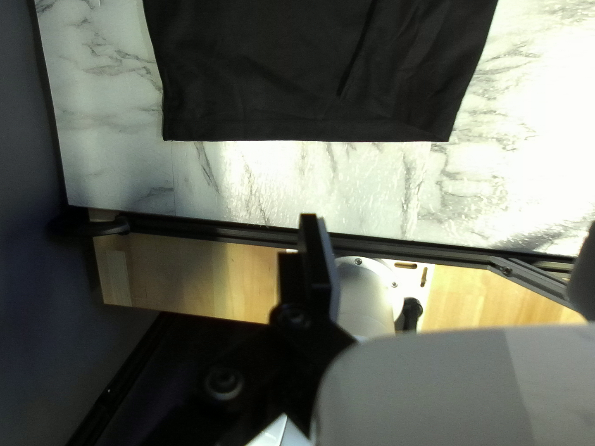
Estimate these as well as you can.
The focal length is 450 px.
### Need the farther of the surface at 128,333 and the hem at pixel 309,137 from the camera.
The surface at 128,333

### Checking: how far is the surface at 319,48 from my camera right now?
0.486 m

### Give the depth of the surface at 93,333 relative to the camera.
0.720 m

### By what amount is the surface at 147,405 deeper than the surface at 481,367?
0.709 m

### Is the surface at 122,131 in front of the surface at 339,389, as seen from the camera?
No

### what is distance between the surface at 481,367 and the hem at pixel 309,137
0.470 m

